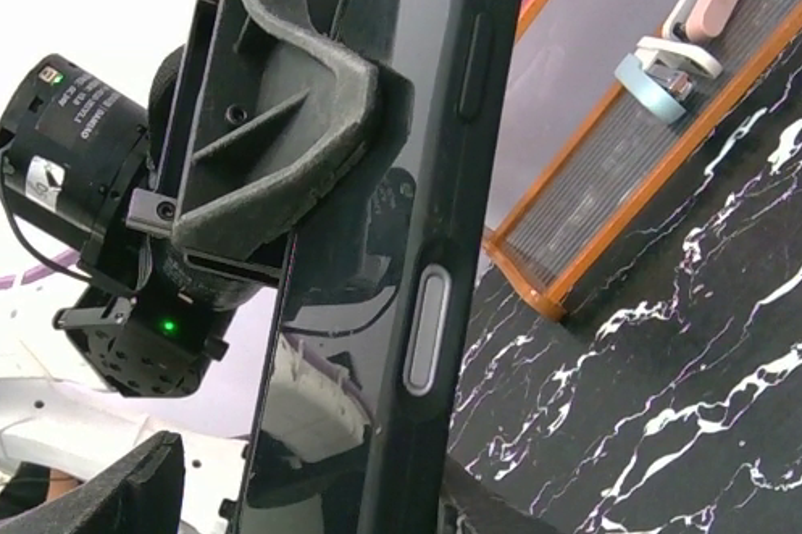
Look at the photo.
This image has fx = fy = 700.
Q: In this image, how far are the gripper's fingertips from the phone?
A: around 1.6 inches
